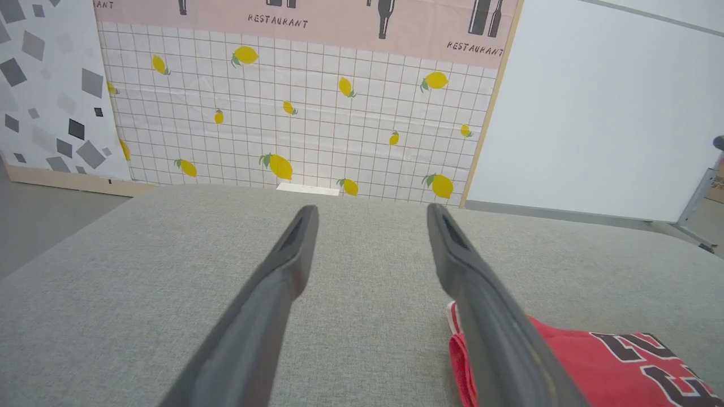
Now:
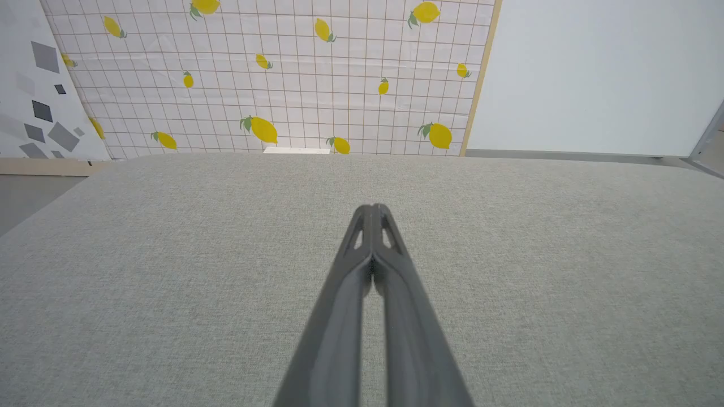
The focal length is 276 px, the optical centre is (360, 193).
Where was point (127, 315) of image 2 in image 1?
[188, 321]
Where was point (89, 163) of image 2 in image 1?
[109, 181]
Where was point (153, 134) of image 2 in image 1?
[176, 161]
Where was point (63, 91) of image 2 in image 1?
[101, 114]
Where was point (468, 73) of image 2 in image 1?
[470, 133]
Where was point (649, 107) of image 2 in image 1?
[636, 174]
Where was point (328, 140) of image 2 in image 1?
[338, 181]
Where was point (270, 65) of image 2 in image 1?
[295, 112]
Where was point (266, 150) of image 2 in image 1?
[281, 186]
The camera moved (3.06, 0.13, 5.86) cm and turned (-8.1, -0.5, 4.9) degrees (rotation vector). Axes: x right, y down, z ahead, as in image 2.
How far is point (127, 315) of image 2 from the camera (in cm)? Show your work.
Match in image 1: (188, 321)
Lens distortion: too large to triangulate
Depth by eye ≈ 19.5 cm
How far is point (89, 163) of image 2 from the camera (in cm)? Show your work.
Match in image 1: (109, 181)
Lens distortion: too large to triangulate
Depth by eye ≈ 99.2 cm
